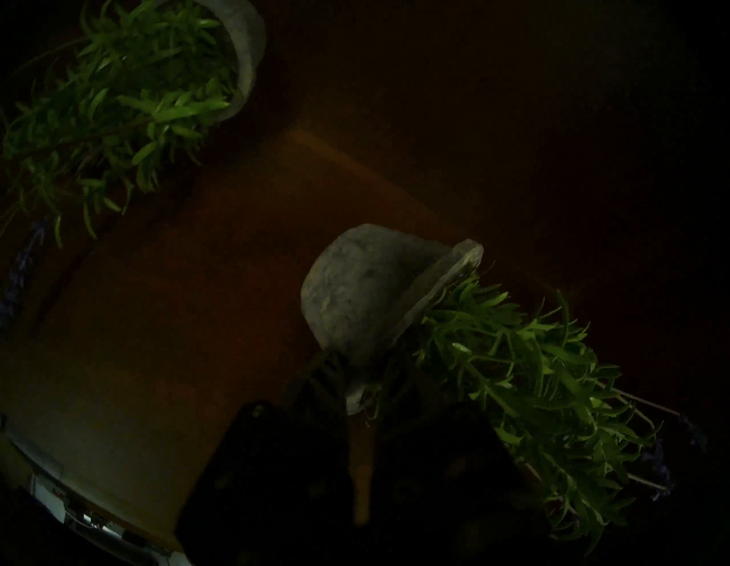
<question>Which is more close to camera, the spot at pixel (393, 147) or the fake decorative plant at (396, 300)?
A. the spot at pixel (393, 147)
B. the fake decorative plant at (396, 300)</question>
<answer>B</answer>
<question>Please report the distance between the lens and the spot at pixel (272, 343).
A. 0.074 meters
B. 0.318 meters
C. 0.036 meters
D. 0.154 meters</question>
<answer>D</answer>
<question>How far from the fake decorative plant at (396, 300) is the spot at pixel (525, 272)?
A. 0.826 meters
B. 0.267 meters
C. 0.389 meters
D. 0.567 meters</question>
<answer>B</answer>
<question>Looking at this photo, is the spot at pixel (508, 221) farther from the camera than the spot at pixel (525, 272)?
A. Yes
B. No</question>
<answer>B</answer>
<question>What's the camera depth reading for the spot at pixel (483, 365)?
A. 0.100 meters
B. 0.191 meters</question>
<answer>A</answer>
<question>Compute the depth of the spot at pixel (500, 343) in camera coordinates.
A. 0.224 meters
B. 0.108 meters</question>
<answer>B</answer>
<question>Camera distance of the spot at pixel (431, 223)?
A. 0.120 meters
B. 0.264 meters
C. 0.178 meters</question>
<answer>B</answer>
